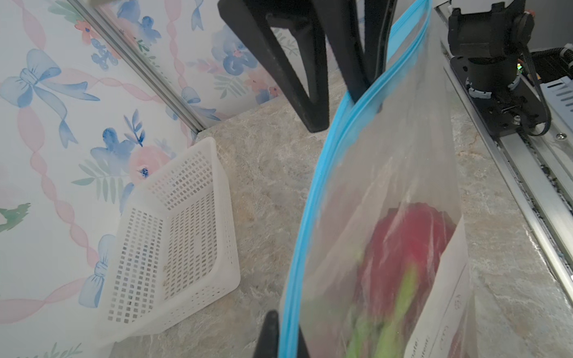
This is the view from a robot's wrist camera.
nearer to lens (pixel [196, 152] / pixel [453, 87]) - Pixel [453, 87]
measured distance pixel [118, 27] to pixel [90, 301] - 631 millimetres
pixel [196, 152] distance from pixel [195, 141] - 318 millimetres
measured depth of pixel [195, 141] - 927 millimetres
